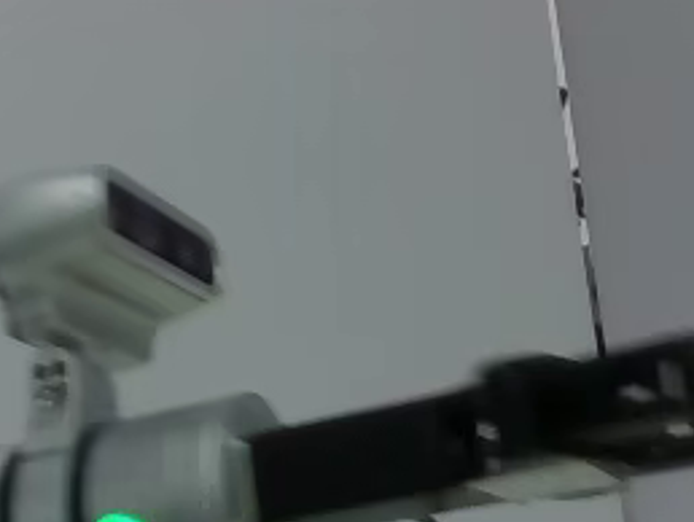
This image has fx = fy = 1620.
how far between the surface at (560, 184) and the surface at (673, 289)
~10.0 centimeters.
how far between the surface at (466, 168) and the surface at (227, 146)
~13.5 centimeters.
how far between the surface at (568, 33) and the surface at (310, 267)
~19.0 centimeters.
